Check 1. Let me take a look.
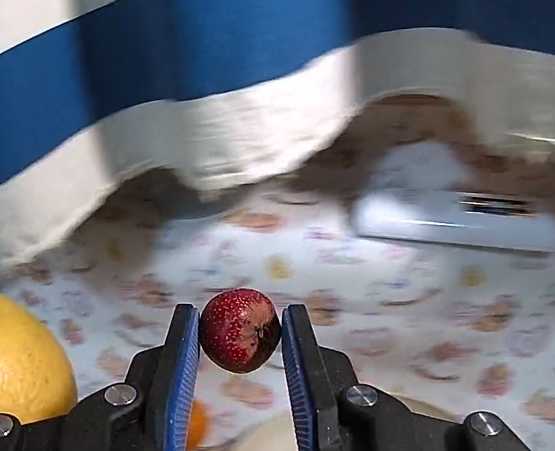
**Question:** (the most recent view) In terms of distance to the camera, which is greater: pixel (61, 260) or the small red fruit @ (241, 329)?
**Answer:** pixel (61, 260)

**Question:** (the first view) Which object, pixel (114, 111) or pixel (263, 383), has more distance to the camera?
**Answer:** pixel (263, 383)

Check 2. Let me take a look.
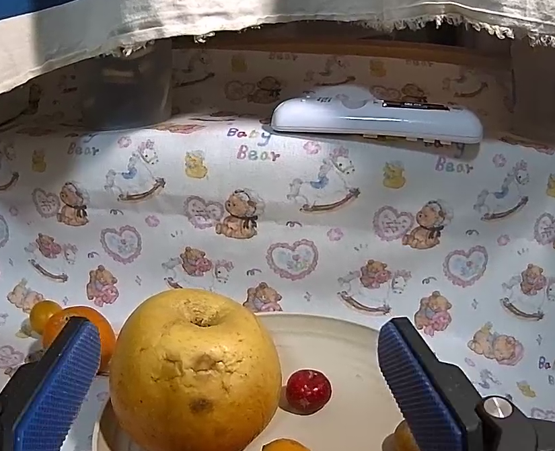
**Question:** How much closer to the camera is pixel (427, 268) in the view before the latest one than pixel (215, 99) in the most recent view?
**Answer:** 10.1 cm

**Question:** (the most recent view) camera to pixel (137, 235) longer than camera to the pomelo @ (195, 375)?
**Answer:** yes

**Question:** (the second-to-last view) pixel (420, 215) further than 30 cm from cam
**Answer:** no

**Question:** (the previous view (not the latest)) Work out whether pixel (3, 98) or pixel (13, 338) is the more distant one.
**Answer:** pixel (3, 98)

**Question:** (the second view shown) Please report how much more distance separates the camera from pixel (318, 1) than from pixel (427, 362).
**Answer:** about 18.2 cm

